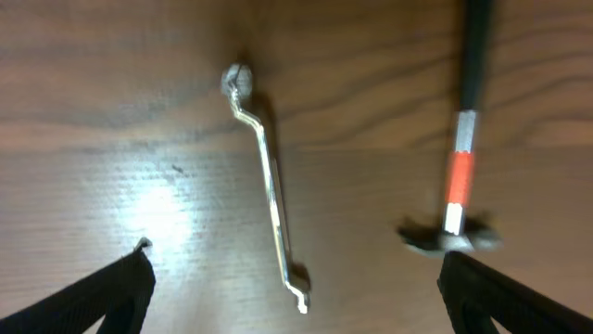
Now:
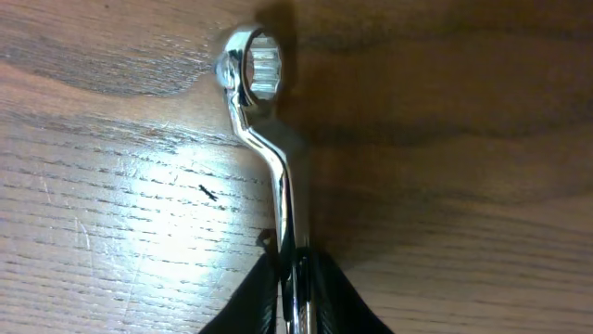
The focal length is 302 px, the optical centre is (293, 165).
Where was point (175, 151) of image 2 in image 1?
[153, 151]
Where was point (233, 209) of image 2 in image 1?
[191, 176]
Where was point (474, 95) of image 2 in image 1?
[295, 94]
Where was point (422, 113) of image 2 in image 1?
[273, 107]
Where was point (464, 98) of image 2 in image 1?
[291, 97]
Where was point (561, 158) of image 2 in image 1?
[347, 115]
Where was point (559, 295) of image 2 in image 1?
[374, 185]
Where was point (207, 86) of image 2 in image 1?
[162, 116]
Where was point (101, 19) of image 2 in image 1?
[101, 94]
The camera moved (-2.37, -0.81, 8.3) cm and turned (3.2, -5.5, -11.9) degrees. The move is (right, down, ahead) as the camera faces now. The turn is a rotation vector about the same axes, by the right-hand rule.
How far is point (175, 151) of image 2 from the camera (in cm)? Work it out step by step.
Same point in image 1: (153, 151)
Lens distortion: small
With the camera's turn undone = (153, 151) rotated by (-3.2, 5.5, 11.9) degrees = (191, 144)
Disparity in x = 191 - 175 = 16 px
Pixels from centre = 191 - 293 = -102 px
Depth = (focal length × move right - pixels from centre × move ahead) / disparity = (302 × (-2.37) - (-102) × 8.3) / 16 = (-715.74 - (-846.6)) / 16 = 130.86 / 16 = 8.2 cm
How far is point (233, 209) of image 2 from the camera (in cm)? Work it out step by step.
Same point in image 1: (191, 176)
Lens distortion: small
With the camera's turn undone = (191, 176) rotated by (-3.2, 5.5, 11.9) degrees = (220, 174)
Disparity in y = 174 - 209 = -35 px
Pixels from centre = 174 - 165 = 9 px
Depth = (focal length × move down - pixels from centre × move ahead) / disparity = (302 × (-0.81) - 9 × 8.3) / (-35) = (-244.62 - 74.7) / (-35) = -319.32 / (-35) = 9.1 cm
